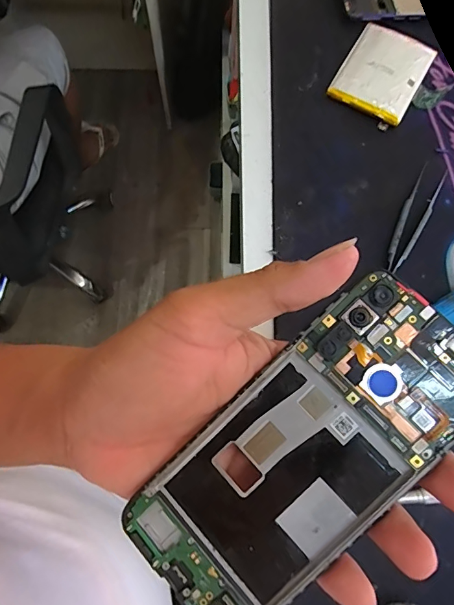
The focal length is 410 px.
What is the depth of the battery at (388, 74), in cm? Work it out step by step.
Opposite edges: (402, 34), (360, 111)
Actual span ≈ 7.1 cm
Apparent span = sqrt((402 - 360)^2 + (111 - 34)^2) = 88 px
Depth = focal length * actual span / apparent span = 410 * 7.1 / 88 = 33.1 cm
